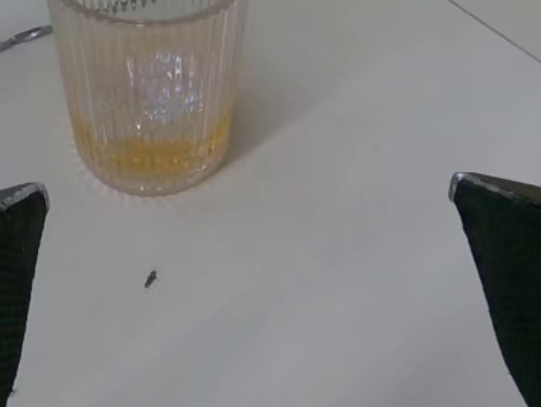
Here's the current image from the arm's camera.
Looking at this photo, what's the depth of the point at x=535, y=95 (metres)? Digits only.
0.305

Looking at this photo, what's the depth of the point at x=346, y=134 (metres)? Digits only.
0.276

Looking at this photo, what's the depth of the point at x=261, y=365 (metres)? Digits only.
0.215

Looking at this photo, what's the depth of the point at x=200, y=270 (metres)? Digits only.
0.231

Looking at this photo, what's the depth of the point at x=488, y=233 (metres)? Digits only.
0.099

